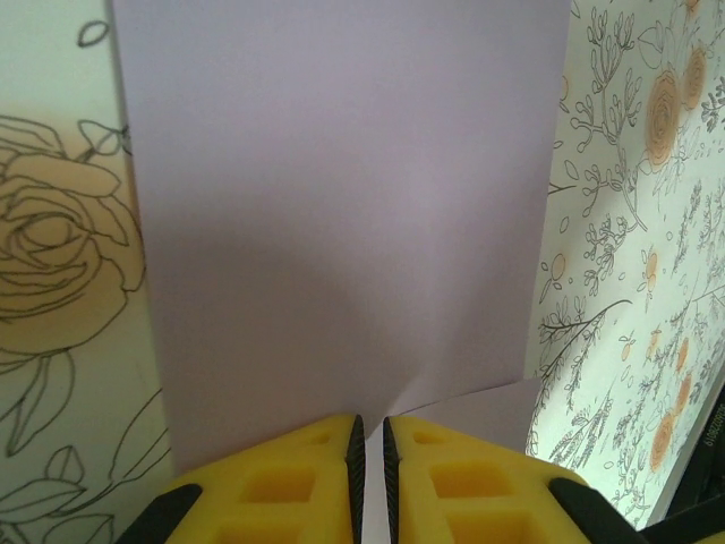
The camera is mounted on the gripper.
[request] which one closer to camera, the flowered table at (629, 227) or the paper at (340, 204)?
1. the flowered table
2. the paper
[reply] 2.
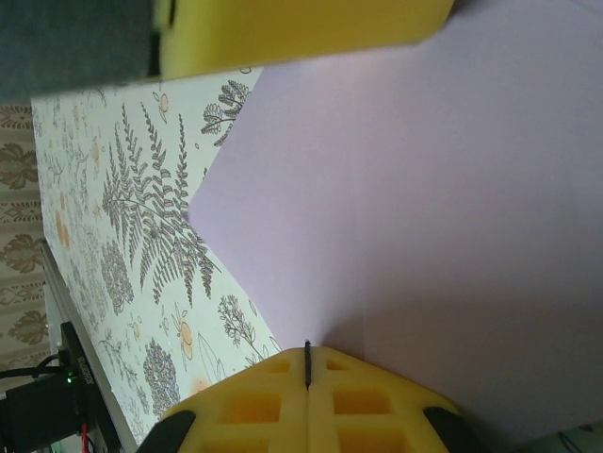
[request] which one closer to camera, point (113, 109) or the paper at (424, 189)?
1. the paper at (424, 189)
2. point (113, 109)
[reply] 1.
